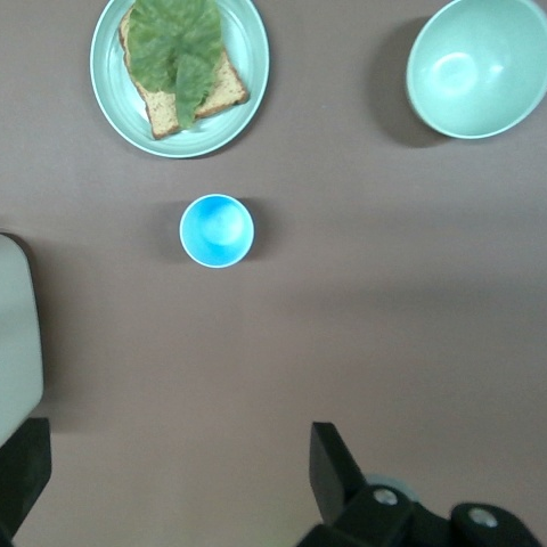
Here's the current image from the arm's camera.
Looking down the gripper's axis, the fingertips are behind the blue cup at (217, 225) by 38 cm.
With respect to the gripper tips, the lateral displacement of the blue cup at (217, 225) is 2 cm right.
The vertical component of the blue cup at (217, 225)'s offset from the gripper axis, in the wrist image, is 9 cm up.
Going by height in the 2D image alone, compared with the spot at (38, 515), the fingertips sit higher.
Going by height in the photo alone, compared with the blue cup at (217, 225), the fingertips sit lower.
